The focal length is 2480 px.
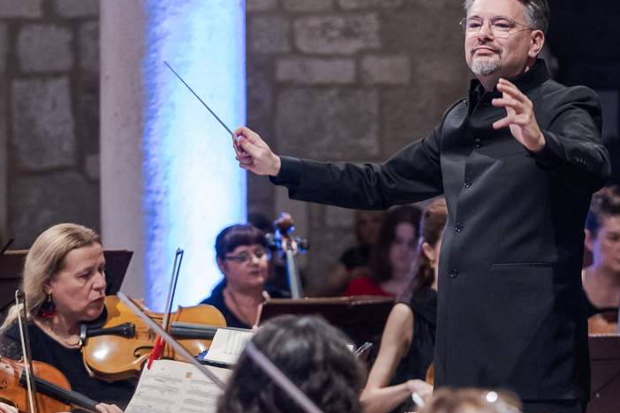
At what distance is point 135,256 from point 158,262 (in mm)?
93

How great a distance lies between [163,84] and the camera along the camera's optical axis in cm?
939

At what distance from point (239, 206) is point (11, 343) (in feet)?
9.66

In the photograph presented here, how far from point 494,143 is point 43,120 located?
905cm

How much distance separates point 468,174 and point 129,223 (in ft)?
13.9

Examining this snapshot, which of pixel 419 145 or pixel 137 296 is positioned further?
pixel 137 296

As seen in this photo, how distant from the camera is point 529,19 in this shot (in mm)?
5275

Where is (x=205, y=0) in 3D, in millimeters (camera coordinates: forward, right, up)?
(9471, -399, 786)

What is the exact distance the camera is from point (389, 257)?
11.8m

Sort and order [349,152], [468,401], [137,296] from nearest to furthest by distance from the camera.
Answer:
[468,401]
[137,296]
[349,152]

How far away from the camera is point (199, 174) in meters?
9.44

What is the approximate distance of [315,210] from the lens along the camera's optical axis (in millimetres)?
14045

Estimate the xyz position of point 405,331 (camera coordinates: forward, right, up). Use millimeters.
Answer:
(7526, 291, -380)

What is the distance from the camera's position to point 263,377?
3909mm

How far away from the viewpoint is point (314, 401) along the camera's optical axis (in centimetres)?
401

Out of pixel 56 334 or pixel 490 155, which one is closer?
pixel 490 155

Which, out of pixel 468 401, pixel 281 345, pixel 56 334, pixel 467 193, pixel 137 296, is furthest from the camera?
pixel 137 296

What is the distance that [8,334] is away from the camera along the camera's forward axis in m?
6.98

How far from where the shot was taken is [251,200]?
549 inches

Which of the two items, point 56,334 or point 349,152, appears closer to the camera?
point 56,334

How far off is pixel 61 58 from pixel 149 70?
15.8 feet

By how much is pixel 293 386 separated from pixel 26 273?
358 cm

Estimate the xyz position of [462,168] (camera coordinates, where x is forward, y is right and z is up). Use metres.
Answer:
(5.34, 0.33, 0.08)
